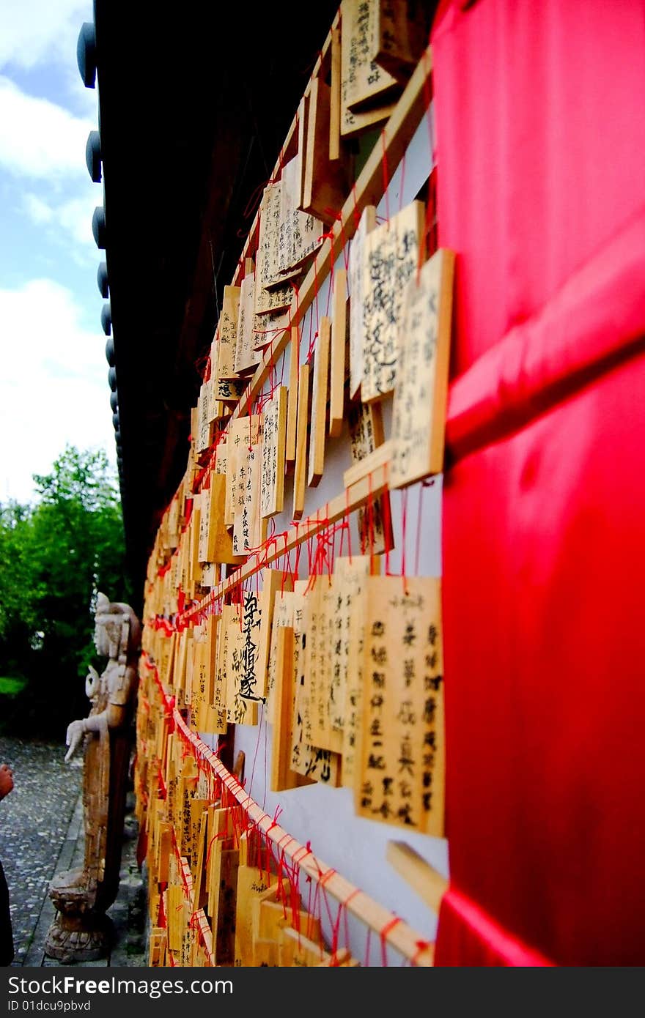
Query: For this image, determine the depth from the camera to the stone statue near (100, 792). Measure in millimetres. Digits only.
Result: 3800
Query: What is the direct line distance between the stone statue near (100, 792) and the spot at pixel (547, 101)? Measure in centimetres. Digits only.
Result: 342.0
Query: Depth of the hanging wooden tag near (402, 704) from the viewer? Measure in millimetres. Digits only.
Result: 942
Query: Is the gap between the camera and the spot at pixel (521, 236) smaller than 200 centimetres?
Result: yes
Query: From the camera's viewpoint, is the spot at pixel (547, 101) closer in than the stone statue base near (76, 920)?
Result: yes
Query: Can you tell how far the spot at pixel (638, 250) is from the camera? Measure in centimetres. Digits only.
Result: 75.2
